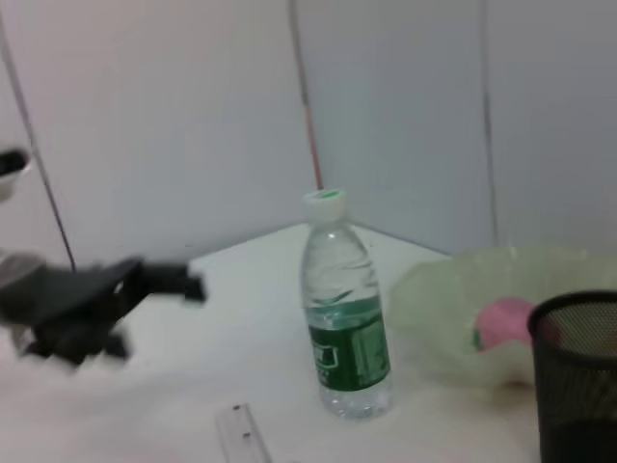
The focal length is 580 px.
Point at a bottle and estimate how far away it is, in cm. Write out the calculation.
Location: (341, 301)
Edge pixels: (325, 191), (359, 419)
Apparent size = sqrt((359 - 325)**2 + (419 - 191)**2) = 231 px
Real size ~ 18.1 cm
Depth = focal length * real size / apparent size = 580 * 18.1 / 231 = 45.4 cm
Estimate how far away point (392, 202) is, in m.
0.812
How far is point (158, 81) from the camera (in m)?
0.837
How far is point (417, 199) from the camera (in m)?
0.759
